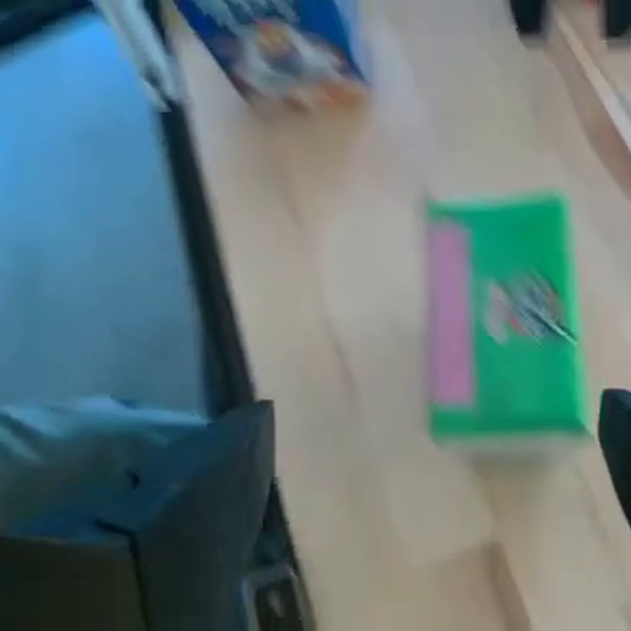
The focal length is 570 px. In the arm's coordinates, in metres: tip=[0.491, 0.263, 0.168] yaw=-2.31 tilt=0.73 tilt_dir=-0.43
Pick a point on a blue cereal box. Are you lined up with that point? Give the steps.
Blue cereal box: at (283, 42)
Spot straight below the gripper: (472, 442)
Error right in the image ≈ -0.094 m
Error up in the image ≈ 0.212 m
Image right, in the arm's axes = (cos(yaw), sin(yaw)) = (cos(-2.31), sin(-2.31)) = (-0.674, -0.739)
Image up, in the arm's axes = (-sin(yaw), cos(yaw)) = (0.739, -0.674)
Move = error right × image right + error up × image up = -0.094 × (-0.674, -0.739) + 0.212 × (0.739, -0.674) = (0.220, -0.073) m
Target = tip + move = (0.491, 0.263) + (0.220, -0.073) = (0.711, 0.190) m
Length of the move = √(0.220² + (-0.073)²) = 0.232 m
Lined up (within 0.02 m)? 0.232 ≥ 0.02, so no
